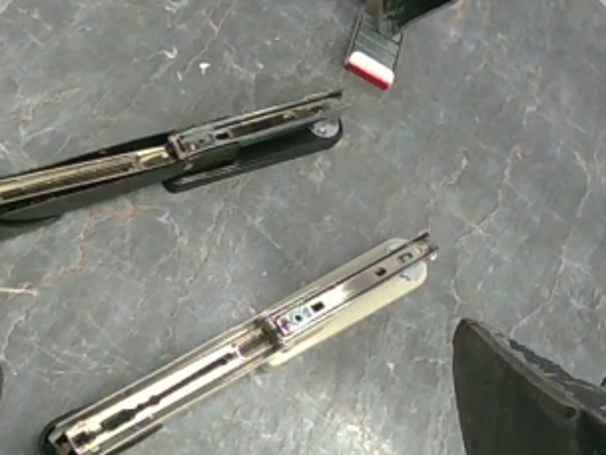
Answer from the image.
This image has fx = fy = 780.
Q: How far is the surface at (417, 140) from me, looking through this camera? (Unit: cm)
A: 60.3 centimetres
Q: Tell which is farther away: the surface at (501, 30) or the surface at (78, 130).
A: The surface at (501, 30)
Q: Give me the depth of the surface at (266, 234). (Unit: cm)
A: 48.7 centimetres
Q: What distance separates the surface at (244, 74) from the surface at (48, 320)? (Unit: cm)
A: 23.6 centimetres
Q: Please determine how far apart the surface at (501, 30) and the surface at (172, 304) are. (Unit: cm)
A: 45.5 centimetres
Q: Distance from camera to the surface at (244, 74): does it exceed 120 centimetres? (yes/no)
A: No
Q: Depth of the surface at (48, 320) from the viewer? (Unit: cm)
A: 39.2 centimetres
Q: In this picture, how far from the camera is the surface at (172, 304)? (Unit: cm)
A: 43.2 centimetres
